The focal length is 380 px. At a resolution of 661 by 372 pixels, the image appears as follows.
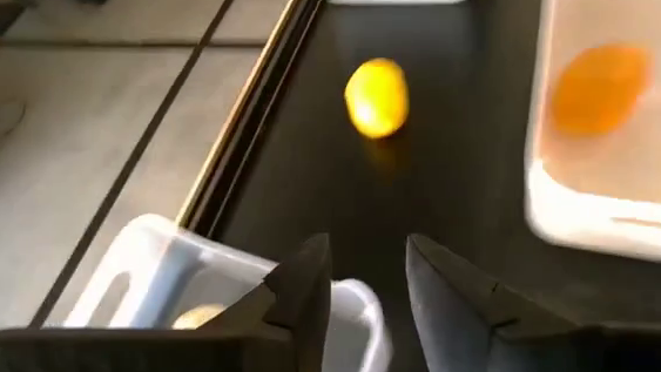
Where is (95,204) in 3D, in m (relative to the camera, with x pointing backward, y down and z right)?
(-1.666, 0.082, -1.023)

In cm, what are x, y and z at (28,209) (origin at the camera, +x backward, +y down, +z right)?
(-179.1, 11.0, -141.2)

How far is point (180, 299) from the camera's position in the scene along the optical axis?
317 mm

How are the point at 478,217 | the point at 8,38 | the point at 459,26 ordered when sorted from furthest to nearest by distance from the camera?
the point at 8,38, the point at 459,26, the point at 478,217

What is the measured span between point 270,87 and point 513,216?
26.6 cm

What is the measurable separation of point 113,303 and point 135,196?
1.51 m

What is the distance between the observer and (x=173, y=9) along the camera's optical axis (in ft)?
7.50

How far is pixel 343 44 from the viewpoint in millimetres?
410

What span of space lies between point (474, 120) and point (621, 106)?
99 mm

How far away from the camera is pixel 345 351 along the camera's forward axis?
0.843ft

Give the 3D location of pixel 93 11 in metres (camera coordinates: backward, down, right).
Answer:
(-2.592, -1.187, -1.608)

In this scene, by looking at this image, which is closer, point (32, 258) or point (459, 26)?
point (459, 26)

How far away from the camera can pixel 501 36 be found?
346 millimetres

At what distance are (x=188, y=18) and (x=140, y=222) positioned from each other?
2260mm

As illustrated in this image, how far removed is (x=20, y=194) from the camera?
1.87m

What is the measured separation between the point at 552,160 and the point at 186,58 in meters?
2.05

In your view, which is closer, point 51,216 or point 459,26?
point 459,26

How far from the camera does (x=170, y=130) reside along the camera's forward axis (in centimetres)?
175.1

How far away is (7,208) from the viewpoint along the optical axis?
1845 millimetres

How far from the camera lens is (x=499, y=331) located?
57 mm

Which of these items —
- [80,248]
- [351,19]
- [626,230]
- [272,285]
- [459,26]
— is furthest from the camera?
[80,248]

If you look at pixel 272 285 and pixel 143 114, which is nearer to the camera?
pixel 272 285

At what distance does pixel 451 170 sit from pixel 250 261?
0.549 feet
